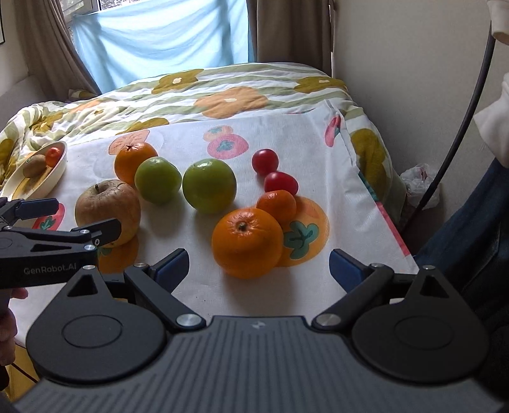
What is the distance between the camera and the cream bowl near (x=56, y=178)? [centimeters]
It's 28.5cm away.
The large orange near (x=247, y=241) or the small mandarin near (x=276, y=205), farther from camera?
The small mandarin is the more distant one.
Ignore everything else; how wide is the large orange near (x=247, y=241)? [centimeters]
Just about 5.5cm.
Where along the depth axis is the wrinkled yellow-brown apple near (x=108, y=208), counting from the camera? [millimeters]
Approximately 180mm.
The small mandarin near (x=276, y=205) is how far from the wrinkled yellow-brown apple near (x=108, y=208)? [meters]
~0.150m
